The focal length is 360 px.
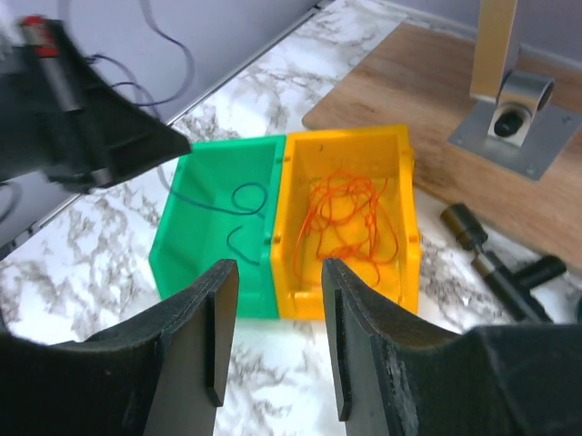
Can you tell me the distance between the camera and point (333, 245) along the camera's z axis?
378 mm

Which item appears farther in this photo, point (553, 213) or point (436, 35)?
point (436, 35)

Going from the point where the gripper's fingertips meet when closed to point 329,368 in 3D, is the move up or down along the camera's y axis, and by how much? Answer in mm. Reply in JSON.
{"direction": "down", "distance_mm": 116}

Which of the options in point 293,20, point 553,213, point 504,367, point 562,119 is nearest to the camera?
point 504,367

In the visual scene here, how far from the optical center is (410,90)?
446mm

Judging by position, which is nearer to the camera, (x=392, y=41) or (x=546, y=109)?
(x=546, y=109)

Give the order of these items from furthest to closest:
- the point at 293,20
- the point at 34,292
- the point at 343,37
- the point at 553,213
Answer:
1. the point at 293,20
2. the point at 343,37
3. the point at 34,292
4. the point at 553,213

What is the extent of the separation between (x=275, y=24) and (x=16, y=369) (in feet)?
2.28

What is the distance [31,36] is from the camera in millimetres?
185

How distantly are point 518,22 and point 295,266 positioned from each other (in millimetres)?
283

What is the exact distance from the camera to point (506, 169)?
36.1 cm

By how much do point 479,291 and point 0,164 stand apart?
1.211 ft

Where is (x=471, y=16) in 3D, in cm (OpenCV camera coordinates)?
(24.7, -28.2, 49.0)

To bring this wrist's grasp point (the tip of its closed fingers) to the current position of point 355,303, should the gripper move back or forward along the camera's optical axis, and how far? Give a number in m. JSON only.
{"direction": "back", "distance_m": 0.057}

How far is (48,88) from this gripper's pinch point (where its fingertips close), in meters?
0.16

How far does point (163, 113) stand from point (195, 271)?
1.061 feet

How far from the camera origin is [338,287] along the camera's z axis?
10.7 cm

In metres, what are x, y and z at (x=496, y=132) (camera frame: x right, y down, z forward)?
(0.199, -0.086, 0.348)

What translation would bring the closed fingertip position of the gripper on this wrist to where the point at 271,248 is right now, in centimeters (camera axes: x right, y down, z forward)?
(-1.3, 0.5, 15.8)

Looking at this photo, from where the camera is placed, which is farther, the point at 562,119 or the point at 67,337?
the point at 67,337

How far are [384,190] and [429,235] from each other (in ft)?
0.23

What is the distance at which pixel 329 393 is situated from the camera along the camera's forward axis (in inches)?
12.40

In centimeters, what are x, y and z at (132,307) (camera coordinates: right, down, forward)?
(-18.5, 10.1, 40.8)

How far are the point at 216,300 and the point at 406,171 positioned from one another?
25.3 cm

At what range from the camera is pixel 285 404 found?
1.049ft

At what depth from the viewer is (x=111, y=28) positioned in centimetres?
47.7

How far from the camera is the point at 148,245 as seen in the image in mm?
446
